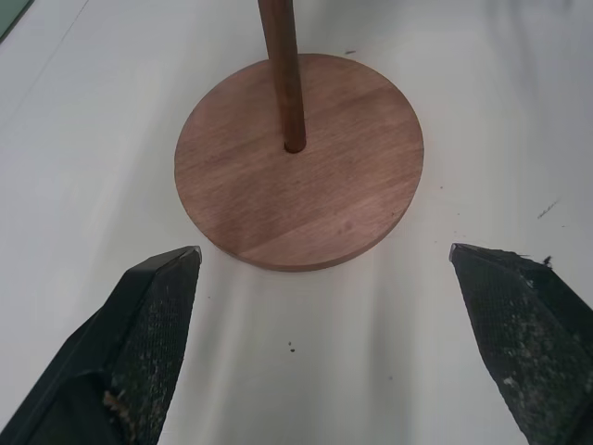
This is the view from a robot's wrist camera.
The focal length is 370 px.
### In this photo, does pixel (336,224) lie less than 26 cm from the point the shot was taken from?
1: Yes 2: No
1

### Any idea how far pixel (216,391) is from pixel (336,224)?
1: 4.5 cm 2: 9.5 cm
2

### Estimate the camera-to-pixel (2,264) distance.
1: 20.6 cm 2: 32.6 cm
1

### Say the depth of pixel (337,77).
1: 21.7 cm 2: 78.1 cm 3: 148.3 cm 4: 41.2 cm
1

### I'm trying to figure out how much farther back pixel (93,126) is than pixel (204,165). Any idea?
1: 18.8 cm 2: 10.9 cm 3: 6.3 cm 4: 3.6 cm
4

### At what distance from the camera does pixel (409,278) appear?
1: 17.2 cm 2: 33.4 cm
1

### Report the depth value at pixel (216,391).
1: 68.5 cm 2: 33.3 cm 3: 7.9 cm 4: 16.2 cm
4

